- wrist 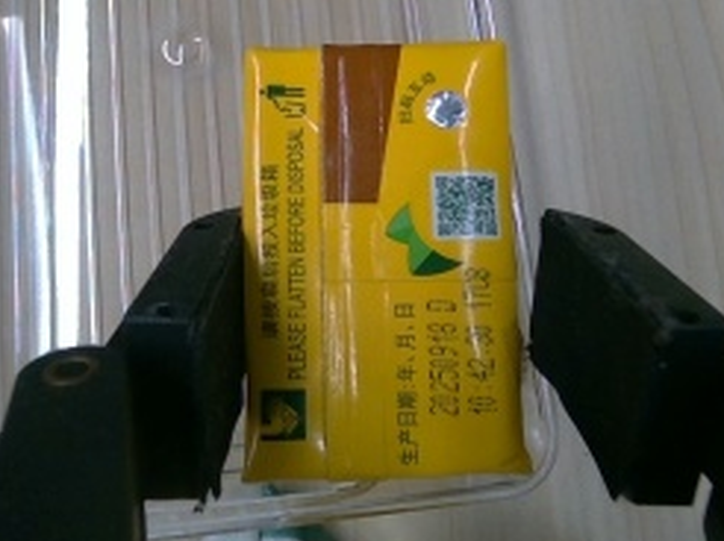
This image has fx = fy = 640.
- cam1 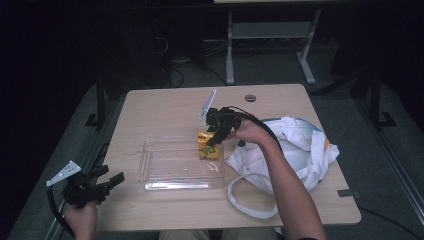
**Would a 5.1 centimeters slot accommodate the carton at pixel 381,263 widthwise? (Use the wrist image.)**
yes

